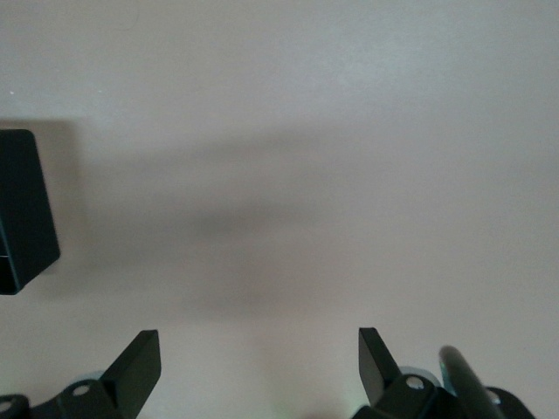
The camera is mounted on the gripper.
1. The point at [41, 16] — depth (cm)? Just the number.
47.4
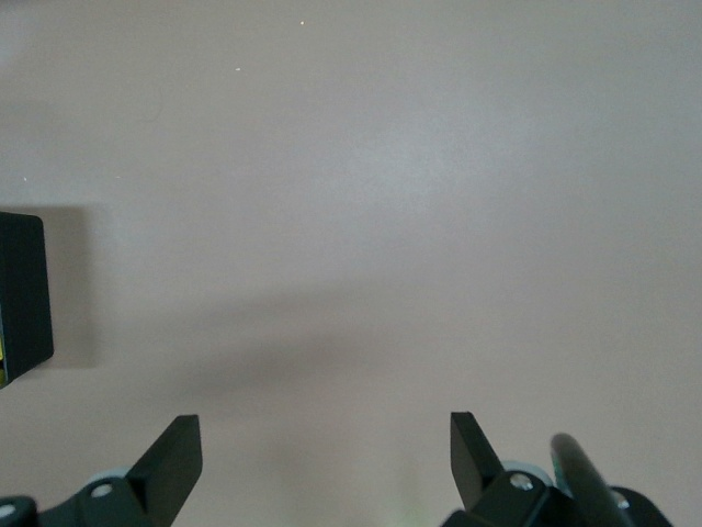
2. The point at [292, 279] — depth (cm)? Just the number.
64.8
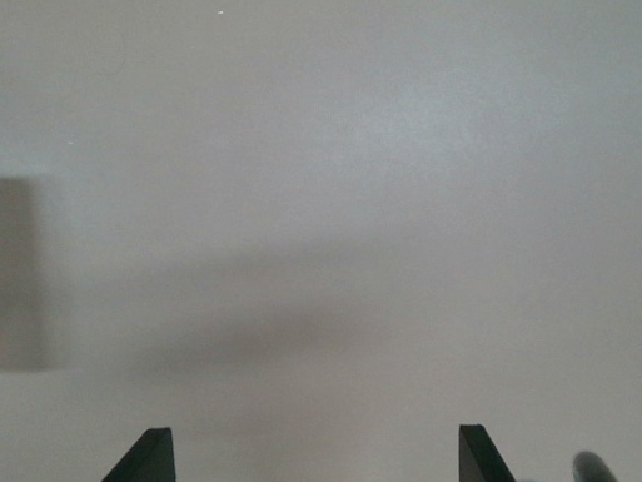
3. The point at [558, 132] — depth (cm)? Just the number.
57.3
